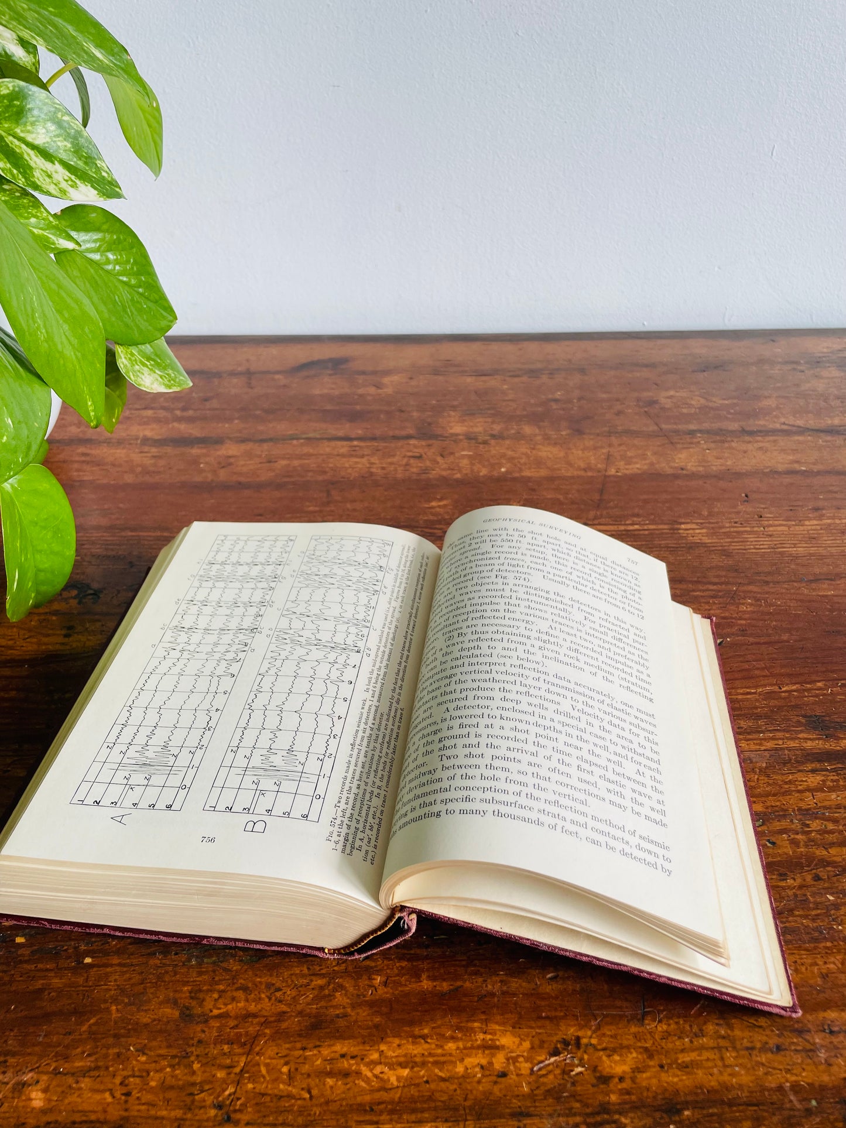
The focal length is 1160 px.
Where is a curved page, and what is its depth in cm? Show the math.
Position in the image: (554, 723)
Edge pixels: (493, 510), (612, 899)
Apparent size = √((612 − 493)² + (899 − 510)²) = 407 px
Physical size ≈ 19.8 cm
Distance = focal length × physical size ÷ apparent size = 1160 × 19.8 ÷ 407 = 56.4 cm
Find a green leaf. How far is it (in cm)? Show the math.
Position in the image: (115, 276)
Edge pixels: (74, 205), (153, 339)
Apparent size = √((153 − 74)² + (339 − 205)²) = 156 px
Physical size ≈ 7.4 cm
Distance = focal length × physical size ÷ apparent size = 1160 × 7.4 ÷ 156 = 55.0 cm
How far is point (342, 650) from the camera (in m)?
0.64
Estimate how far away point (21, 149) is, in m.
0.52
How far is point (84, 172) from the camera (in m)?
0.52
